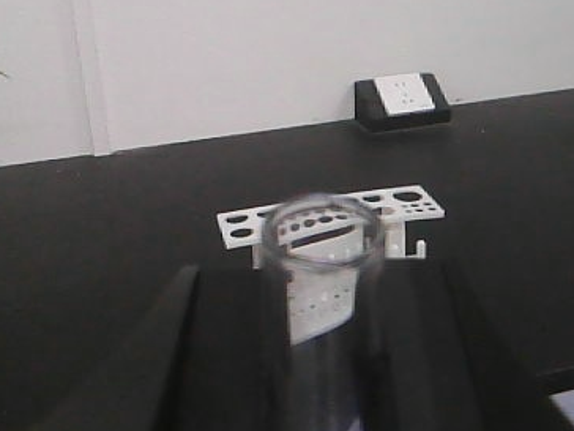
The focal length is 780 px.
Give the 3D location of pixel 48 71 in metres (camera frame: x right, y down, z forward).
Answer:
(-0.363, -0.218, 1.184)

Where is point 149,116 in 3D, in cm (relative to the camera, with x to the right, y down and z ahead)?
(-22.2, -16.0, 125.2)

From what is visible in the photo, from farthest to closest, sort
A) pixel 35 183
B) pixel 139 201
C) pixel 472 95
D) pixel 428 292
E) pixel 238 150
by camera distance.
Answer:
pixel 472 95
pixel 238 150
pixel 35 183
pixel 139 201
pixel 428 292

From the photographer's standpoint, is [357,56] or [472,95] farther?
[472,95]

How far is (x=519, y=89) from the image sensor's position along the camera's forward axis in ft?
4.63

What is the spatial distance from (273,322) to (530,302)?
0.72m

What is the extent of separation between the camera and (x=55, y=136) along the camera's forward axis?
4.027 feet

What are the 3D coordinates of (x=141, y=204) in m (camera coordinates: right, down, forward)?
(-0.195, -0.016, 1.059)

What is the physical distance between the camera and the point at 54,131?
48.20 inches

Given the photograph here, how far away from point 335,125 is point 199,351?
1231mm

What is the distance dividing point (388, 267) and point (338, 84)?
123.0 centimetres

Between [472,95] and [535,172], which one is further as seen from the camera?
[472,95]

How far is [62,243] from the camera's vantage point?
96.6cm

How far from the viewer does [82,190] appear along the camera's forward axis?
1.12 metres

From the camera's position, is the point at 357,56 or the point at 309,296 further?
the point at 357,56

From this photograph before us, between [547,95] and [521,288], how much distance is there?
0.70 meters

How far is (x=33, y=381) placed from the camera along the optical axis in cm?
72.4

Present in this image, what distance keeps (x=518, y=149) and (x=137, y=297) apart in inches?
24.75

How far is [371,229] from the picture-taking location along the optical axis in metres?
0.11

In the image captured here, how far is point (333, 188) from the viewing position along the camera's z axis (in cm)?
107.4

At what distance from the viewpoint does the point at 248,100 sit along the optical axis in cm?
128.5

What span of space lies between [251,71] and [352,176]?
284 mm

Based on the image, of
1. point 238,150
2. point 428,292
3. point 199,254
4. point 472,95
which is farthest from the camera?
point 472,95
